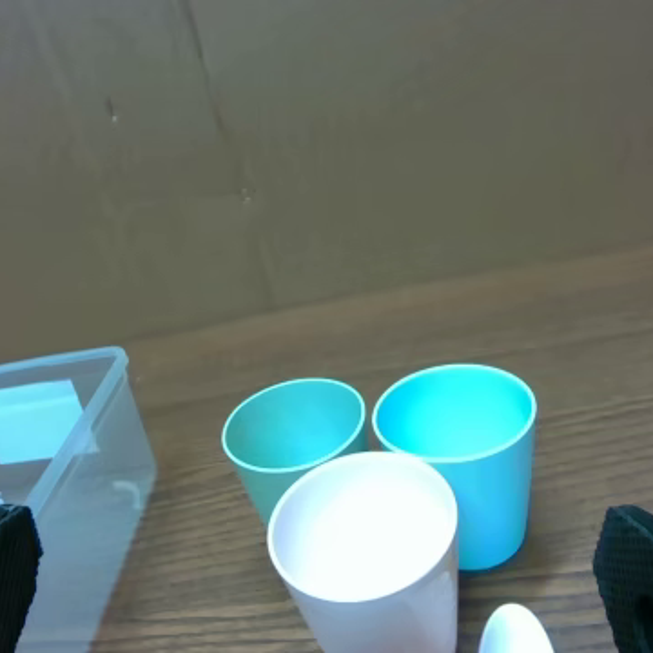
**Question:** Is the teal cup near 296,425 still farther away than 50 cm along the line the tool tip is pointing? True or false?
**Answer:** False.

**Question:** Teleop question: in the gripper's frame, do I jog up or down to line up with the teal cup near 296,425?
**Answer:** Down.

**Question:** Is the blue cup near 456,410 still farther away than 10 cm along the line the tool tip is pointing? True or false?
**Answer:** True.

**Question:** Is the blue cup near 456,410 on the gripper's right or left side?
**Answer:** Right.

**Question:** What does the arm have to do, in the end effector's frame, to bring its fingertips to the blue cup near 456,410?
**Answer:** 7.9 cm to the right; 10.4 cm down; 20.0 cm forward.

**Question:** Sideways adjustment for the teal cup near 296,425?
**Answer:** 0.8 cm to the left.

